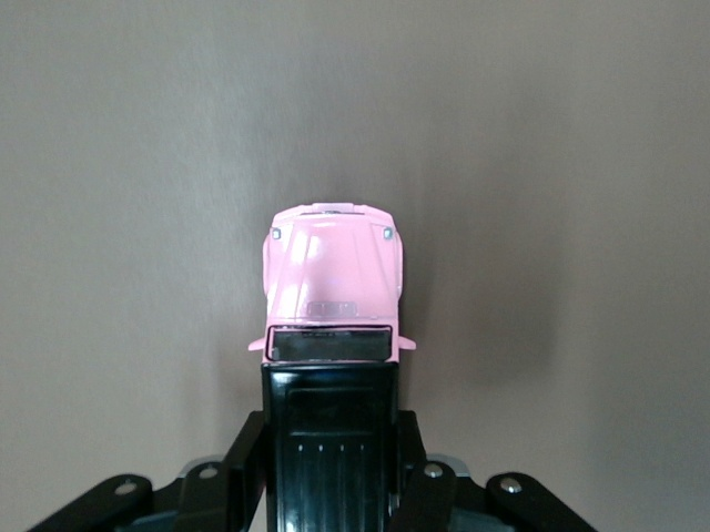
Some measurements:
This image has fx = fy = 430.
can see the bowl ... no
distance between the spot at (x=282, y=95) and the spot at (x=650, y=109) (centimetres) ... 14.7
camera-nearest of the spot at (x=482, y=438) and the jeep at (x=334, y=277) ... jeep at (x=334, y=277)
